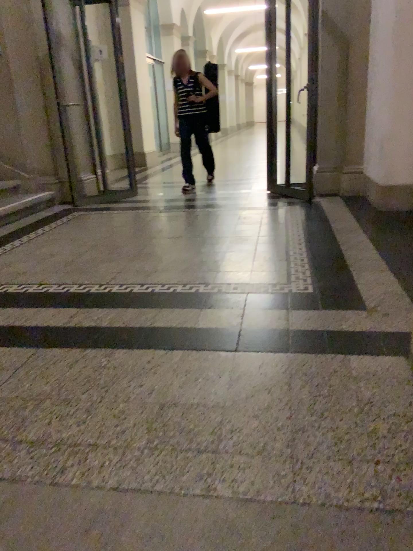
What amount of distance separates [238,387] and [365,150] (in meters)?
3.31

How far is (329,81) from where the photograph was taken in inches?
177

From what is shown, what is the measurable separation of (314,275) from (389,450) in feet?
4.46

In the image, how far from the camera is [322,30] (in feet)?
14.2

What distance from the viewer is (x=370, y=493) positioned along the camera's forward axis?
1057mm

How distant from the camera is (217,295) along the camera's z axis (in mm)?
2287

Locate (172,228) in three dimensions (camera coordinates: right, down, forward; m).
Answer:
(-0.27, -0.34, 3.73)

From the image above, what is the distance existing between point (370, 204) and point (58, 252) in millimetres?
2667

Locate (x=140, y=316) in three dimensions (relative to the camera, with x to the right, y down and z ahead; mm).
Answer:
(-301, 215, 2100)

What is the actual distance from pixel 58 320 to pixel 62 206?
10.2 ft

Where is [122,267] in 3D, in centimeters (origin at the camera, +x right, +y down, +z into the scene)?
(-51, -2, 284)

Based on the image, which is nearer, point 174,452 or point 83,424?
point 174,452

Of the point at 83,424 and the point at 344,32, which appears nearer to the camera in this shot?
the point at 83,424

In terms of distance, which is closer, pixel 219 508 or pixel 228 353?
pixel 219 508

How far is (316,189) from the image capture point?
4766 millimetres

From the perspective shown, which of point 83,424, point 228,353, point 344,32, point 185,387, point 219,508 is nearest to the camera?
point 219,508

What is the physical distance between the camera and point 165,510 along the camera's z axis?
1.05m

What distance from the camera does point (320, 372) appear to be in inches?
61.3

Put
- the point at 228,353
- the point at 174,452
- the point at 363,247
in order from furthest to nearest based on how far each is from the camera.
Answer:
the point at 363,247 → the point at 228,353 → the point at 174,452

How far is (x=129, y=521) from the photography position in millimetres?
1032

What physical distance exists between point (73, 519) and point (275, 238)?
2424mm

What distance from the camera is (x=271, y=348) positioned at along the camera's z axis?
1739mm

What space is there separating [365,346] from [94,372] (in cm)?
100
